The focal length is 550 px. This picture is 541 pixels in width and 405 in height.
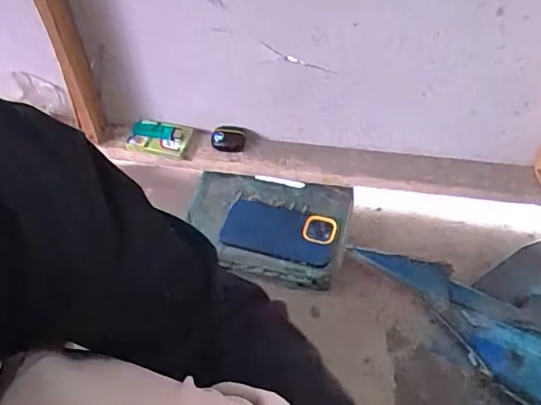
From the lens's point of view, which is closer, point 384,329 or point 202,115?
point 384,329

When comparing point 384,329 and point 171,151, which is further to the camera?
point 171,151

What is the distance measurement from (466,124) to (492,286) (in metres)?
0.235

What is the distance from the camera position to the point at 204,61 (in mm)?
806

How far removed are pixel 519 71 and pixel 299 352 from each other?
529 millimetres

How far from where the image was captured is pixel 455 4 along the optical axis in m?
0.614

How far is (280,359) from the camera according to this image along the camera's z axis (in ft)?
1.249

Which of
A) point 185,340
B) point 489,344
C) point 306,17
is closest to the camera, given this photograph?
point 185,340

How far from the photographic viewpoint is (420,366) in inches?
29.63

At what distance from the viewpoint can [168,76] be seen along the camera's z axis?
85.7cm

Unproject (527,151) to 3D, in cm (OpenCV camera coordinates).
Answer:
(37.7, -7.4, 80.1)

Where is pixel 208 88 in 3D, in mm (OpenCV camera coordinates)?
(-96, -177, 847)

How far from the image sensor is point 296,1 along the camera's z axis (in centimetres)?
63.2

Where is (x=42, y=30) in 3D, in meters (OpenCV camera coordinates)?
(-0.302, -0.227, 0.723)

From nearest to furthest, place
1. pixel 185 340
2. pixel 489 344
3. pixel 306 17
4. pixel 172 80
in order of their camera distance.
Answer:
pixel 185 340 < pixel 306 17 < pixel 489 344 < pixel 172 80

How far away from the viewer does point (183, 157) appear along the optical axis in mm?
874

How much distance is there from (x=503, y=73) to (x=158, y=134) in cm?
51.5

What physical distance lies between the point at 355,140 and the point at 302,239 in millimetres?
178

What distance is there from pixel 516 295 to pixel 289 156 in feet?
1.253

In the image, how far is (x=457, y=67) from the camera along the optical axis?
0.719 meters

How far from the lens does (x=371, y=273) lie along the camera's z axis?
815 mm

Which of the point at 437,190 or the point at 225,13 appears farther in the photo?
the point at 437,190

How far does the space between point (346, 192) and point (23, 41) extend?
507 mm
